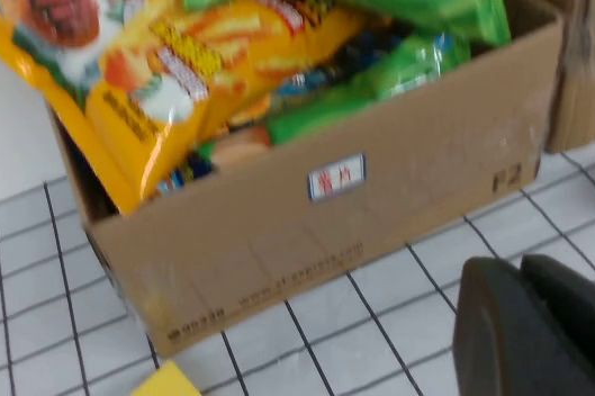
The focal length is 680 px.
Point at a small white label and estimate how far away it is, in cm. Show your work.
Position in the image: (345, 173)
Opposite edges: (309, 189), (366, 166)
Size in pixels = sqrt((366 - 309)^2 + (189 - 166)^2) = 61 px
Actual size ≈ 3.8 cm
Depth = focal length * actual size / size in pixels = 680 * 3.8 / 61 = 42.4 cm
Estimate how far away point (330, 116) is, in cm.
40.3
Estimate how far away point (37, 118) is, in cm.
58.1
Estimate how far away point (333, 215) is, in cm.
42.8
